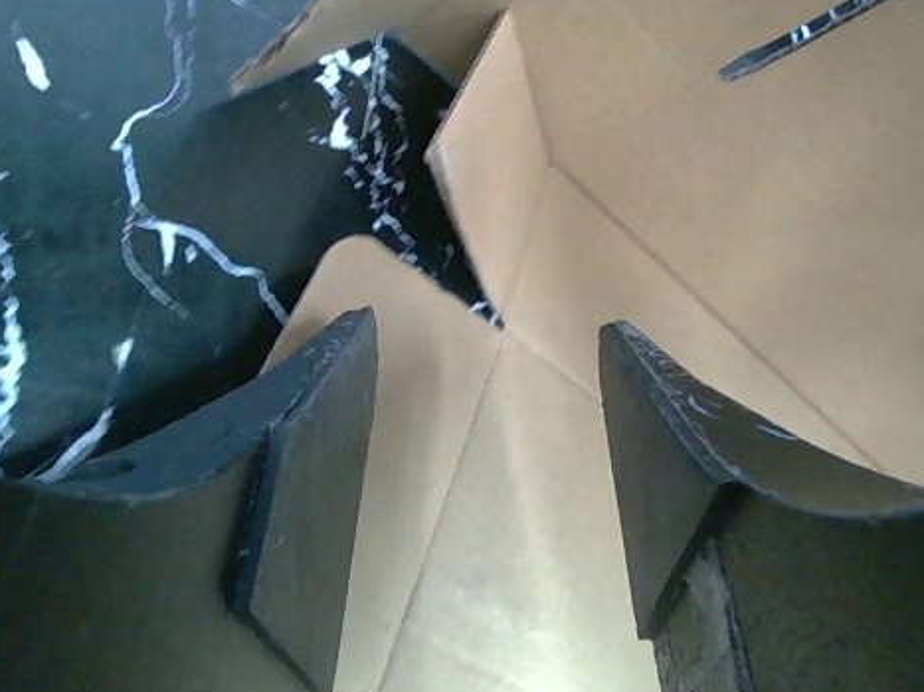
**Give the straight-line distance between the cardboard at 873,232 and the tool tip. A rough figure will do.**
14 cm

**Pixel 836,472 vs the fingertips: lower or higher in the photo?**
lower

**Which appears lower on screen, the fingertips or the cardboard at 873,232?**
the fingertips

